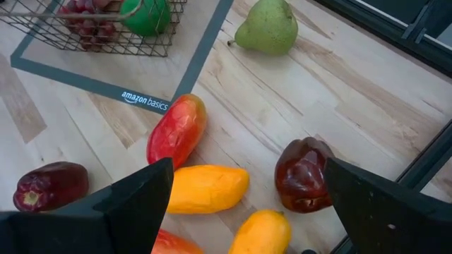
Tap the dark red pepper located at [304, 176] on its side farthest from the orange mango located at [205, 188]. Does it scoot right or left as the camera sees it?
Answer:
left
If the photo is flipped horizontally, on which side of the orange mango located at [205, 188] would the dark red pepper located at [304, 176] appear: right or left?
Answer:
left
